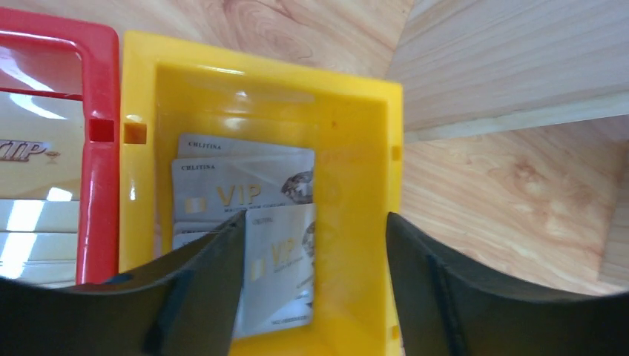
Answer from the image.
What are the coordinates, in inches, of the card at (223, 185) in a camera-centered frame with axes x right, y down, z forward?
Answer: (-2.3, 0.1, 7.5)
